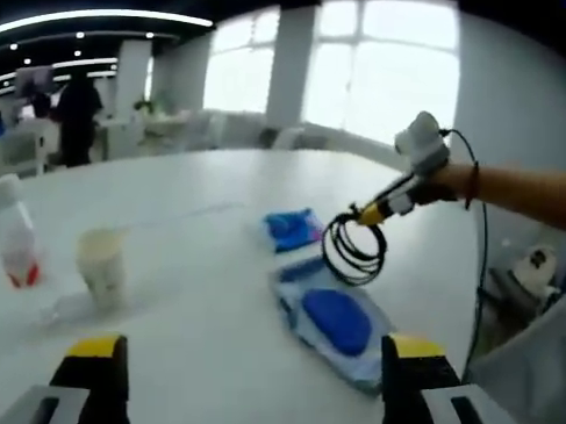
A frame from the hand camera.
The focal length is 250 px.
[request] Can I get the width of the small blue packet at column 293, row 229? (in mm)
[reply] It measures about 68 mm.
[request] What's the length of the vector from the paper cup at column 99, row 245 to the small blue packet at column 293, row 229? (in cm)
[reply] Around 34.1 cm.
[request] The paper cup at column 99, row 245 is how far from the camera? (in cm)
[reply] 25.3 cm from the camera.
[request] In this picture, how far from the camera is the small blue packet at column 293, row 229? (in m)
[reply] Roughly 0.473 m from the viewpoint.
